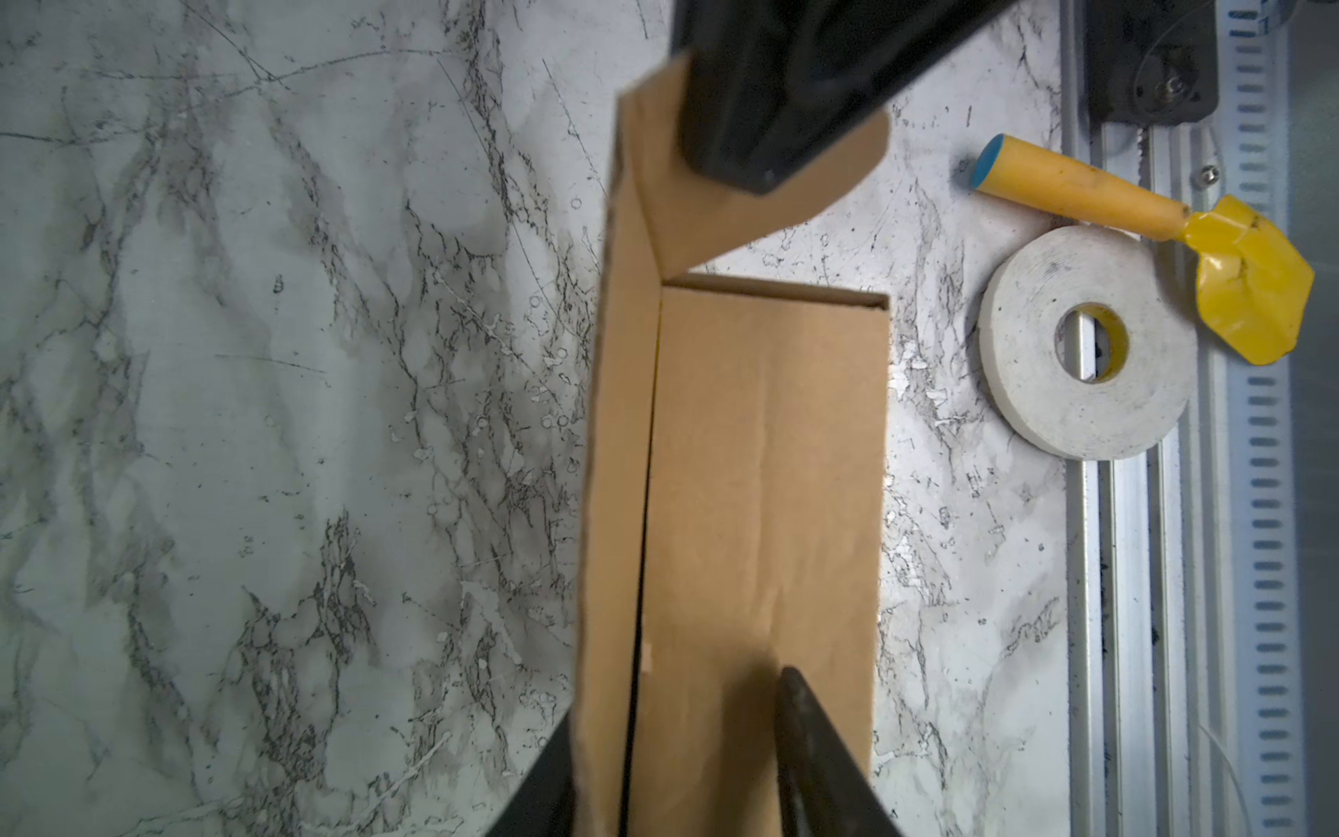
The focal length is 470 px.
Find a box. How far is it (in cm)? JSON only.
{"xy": [741, 370], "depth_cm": 9.5}
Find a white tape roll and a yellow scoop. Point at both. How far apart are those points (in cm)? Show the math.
White tape roll: pixel (1085, 268), depth ≈ 25.3 cm
Yellow scoop: pixel (1048, 184), depth ≈ 24.0 cm
Difference across the image ≈ 4.7 cm
Depth difference = 25.3 − 24.0 = 1.3 cm
Total distance = √(difference across the image² + depth difference²) = √(4.7² + 1.3²) = 4.9 cm
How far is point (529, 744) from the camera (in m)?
0.234
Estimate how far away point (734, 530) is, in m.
0.093
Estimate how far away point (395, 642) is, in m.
0.232
